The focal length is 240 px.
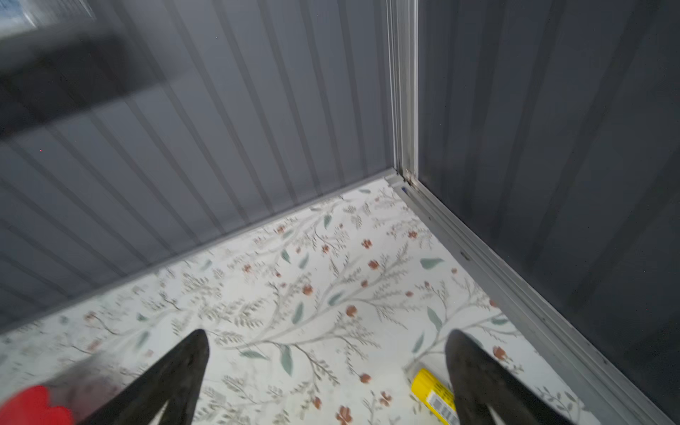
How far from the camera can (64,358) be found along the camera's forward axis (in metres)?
0.379

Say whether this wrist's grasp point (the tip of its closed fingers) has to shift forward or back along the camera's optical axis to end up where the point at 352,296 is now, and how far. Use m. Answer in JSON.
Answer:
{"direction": "forward", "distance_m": 0.241}

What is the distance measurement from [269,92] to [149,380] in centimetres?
39.8

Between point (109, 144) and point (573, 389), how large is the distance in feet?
2.086

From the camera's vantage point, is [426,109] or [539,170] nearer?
[539,170]

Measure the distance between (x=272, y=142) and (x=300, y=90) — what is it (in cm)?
10.0

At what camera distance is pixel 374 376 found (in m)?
0.264

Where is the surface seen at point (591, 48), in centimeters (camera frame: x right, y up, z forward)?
(20.7, 11.6, 18.7)

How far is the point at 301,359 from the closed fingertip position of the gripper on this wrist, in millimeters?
239

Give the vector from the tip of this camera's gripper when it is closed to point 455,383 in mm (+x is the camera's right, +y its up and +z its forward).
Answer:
(48, -11, -6)

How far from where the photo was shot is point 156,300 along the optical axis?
16.48 inches

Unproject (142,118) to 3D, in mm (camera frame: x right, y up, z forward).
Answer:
(-283, 127, 364)

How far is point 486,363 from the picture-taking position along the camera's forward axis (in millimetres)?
73

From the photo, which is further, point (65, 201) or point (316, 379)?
point (65, 201)

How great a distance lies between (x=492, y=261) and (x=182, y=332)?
482 mm

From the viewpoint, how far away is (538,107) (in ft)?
0.786

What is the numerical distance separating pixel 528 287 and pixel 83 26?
659mm

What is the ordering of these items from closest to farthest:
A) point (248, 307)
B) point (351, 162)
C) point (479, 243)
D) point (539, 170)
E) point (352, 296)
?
point (539, 170), point (352, 296), point (248, 307), point (479, 243), point (351, 162)

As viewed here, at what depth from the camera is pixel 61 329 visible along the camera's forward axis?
16.69 inches

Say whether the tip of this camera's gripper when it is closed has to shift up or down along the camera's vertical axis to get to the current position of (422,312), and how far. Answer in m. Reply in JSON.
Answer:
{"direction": "down", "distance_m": 0.073}

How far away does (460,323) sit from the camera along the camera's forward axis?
0.279 m

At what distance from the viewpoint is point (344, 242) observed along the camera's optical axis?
16.04 inches

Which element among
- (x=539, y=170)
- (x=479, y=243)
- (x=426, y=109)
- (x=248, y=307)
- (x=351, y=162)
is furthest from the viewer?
(x=351, y=162)

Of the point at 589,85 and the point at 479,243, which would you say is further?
the point at 479,243

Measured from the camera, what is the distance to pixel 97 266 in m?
0.484

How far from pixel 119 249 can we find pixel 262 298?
0.335 meters

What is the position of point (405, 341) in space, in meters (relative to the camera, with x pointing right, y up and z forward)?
(0.092, -0.148, 0.281)
